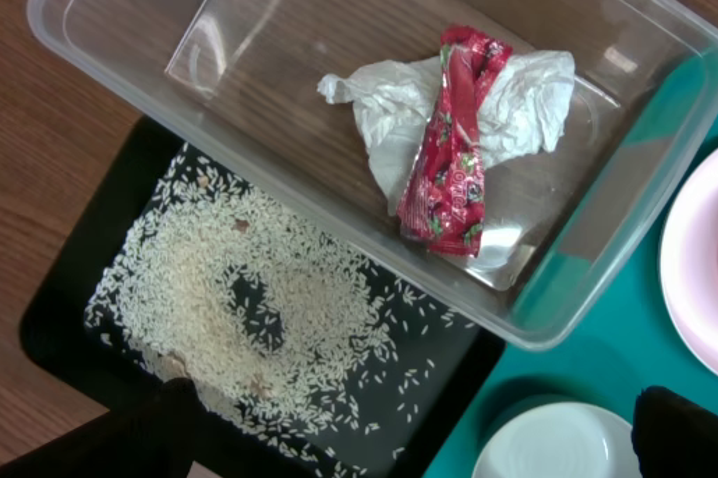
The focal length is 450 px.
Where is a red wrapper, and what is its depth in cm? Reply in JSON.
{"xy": [441, 202], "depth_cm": 26.8}
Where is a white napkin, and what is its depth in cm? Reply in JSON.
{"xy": [392, 89], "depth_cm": 26.0}
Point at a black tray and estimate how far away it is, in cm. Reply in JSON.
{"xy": [63, 349], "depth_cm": 31.3}
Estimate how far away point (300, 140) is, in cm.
31.9
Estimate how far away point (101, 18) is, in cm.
25.6
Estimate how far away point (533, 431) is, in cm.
32.1
